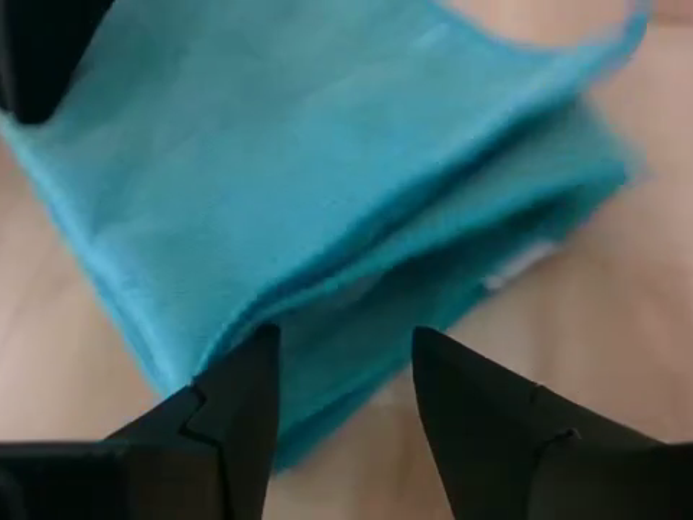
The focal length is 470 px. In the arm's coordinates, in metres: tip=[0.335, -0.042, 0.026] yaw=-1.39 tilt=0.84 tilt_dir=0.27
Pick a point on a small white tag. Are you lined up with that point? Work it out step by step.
Small white tag: at (542, 247)
Spot straight below the gripper: (348, 365)
Error right in the picture ≈ 0.057 m
Error up in the picture ≈ 0.031 m
Picture right, in the arm's axes = (cos(yaw), sin(yaw)) = (cos(-1.39), sin(-1.39)) = (0.180, -0.984)
Picture up, in the arm's axes = (-sin(yaw), cos(yaw)) = (0.984, 0.180)
Move = error right × picture right + error up × picture up = 0.057 × (0.180, -0.984) + 0.031 × (0.984, 0.180) = (0.041, -0.051) m
New position = tip + move = (0.335, -0.042) + (0.041, -0.051) = (0.376, -0.093) m
Length of the move = √(0.041² + (-0.051)²) = 0.065 m
Lined up (within 0.02 m)? 0.065 ≥ 0.02, so no
